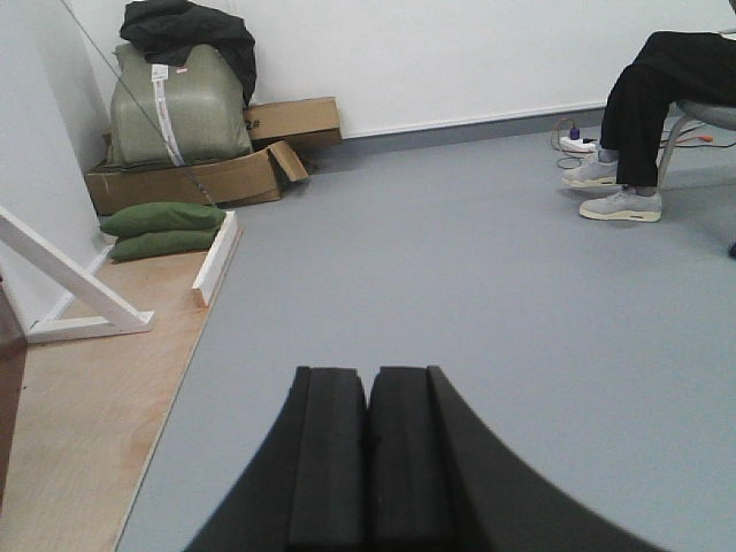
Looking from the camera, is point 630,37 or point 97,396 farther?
point 630,37

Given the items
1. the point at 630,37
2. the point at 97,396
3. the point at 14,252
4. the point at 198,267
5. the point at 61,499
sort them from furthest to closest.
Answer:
the point at 630,37 → the point at 198,267 → the point at 14,252 → the point at 97,396 → the point at 61,499

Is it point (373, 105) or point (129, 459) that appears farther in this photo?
point (373, 105)

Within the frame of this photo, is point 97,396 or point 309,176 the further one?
point 309,176

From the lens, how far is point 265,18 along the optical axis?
292.9cm

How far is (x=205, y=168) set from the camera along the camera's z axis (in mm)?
2646

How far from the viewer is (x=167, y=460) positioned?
1.354m

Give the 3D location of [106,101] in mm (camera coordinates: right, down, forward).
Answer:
(-1413, -841, 3097)

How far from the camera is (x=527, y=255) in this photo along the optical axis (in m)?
2.028

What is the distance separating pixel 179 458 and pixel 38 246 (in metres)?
0.807

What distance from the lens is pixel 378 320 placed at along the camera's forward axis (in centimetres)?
177.3

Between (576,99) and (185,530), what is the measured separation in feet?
9.427

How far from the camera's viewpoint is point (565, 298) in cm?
176.3

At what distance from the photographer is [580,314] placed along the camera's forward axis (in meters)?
1.682

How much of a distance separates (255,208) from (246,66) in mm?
730

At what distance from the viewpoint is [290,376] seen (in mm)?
1517

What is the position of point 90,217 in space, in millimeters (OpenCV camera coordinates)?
(-1131, -160, 2334)

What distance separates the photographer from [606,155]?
221.5 cm

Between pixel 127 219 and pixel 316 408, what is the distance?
7.838ft

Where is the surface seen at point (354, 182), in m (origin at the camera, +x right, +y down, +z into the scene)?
(-0.069, -0.381, 2.887)

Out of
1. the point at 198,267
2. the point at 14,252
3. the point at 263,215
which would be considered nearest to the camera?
the point at 14,252

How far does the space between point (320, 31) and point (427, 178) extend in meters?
0.960

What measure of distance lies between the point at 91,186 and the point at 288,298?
1.395 metres
